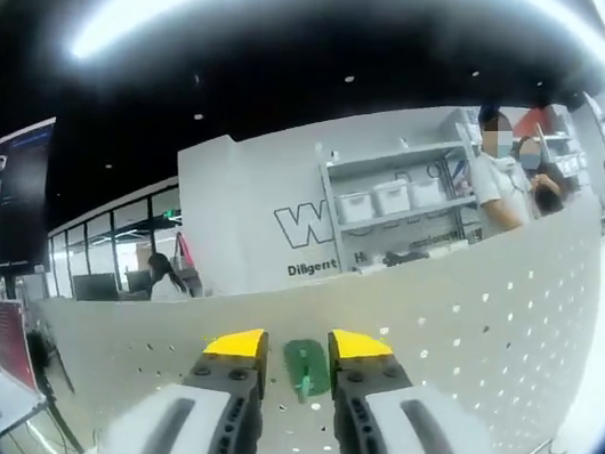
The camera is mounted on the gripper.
Q: What's the z-distance of the green hook at x=306, y=369 from the camera? Reply in plain English.
A: The depth is 0.136 meters.
Q: I want to know how far the spot at x=124, y=53 is from the camera. Reply in plain English.
A: That's 1.128 meters.
Q: The spot at x=432, y=378 or the spot at x=445, y=96: which one is nearer the camera? Reply in plain English.
A: That's the spot at x=432, y=378.
Q: Depth order question: does the perforated board at x=485, y=315 come after the spot at x=238, y=341 going away from the camera? Write 1 for yes and 0 for no.
A: 1
Q: depth from camera for the spot at x=430, y=34
Reply in plain English.
A: Estimated at 1.496 meters.
Q: Is the spot at x=374, y=384 more in the foreground than the spot at x=124, y=111? Write 1 for yes and 0 for no.
A: 1
